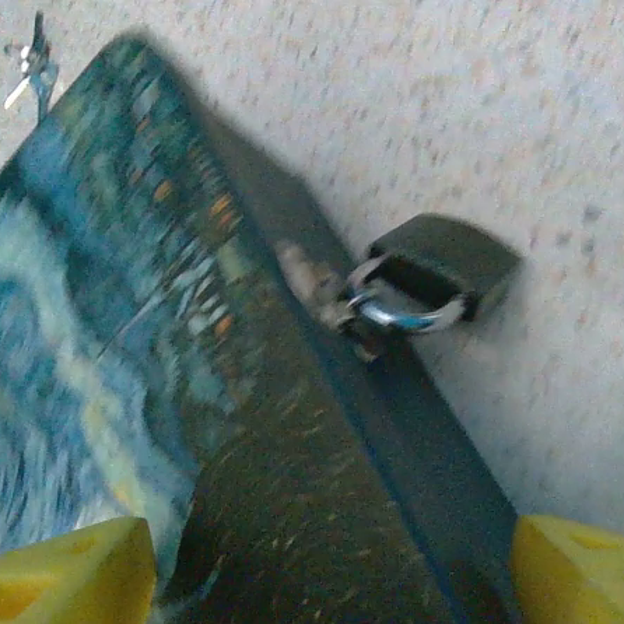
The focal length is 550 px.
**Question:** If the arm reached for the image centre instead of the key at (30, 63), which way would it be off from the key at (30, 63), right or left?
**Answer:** Right

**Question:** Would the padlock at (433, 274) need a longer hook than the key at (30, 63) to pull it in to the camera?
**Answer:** No

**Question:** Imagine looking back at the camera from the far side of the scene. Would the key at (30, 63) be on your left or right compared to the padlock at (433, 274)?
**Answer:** Right

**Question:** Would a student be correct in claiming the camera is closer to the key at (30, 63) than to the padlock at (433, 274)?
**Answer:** No

